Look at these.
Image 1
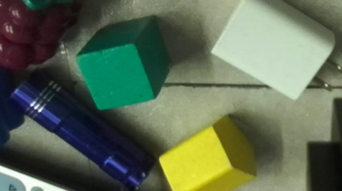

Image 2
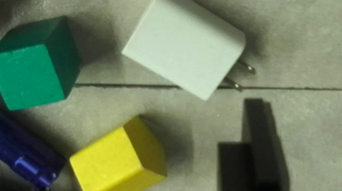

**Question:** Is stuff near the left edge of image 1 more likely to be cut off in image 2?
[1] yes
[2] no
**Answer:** [1]

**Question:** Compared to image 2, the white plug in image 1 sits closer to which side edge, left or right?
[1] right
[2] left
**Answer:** [1]

